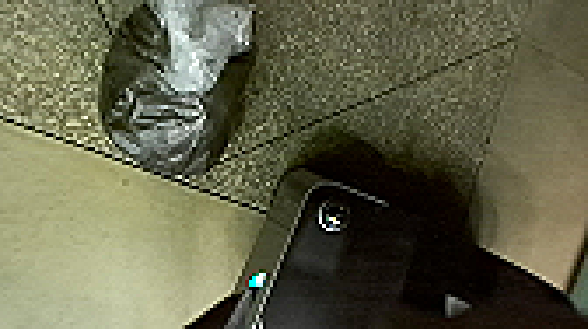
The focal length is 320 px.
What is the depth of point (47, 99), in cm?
69.5
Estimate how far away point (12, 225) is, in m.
0.69
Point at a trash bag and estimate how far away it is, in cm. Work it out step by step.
Position in the image: (180, 61)
Endpoints: (103, 87), (243, 87)
Span in the image = 243 - 103 = 140 px
Real span ≈ 25.8 cm
Distance from the camera = focal length × real span / span in the image = 320 × 25.8 / 140 = 59.0 cm
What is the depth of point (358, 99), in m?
0.87
